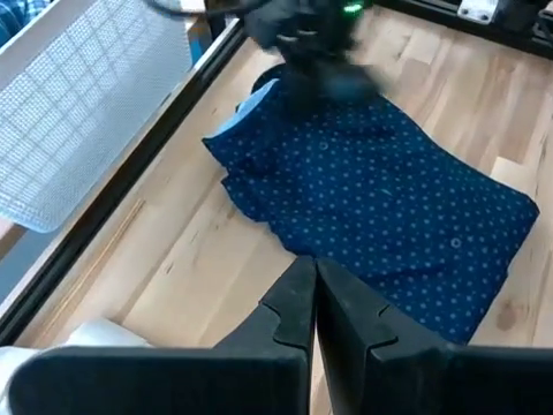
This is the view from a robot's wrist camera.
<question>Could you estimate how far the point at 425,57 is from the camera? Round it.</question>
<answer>Close to 56 cm.</answer>
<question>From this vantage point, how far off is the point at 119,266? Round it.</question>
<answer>45 cm, roughly.</answer>
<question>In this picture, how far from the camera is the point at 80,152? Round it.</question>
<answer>Its depth is about 44 cm.</answer>
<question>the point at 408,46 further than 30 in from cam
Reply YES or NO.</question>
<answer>NO.</answer>
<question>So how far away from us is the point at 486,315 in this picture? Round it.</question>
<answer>I'd estimate 40 cm.</answer>
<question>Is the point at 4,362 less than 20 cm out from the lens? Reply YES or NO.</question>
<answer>NO.</answer>
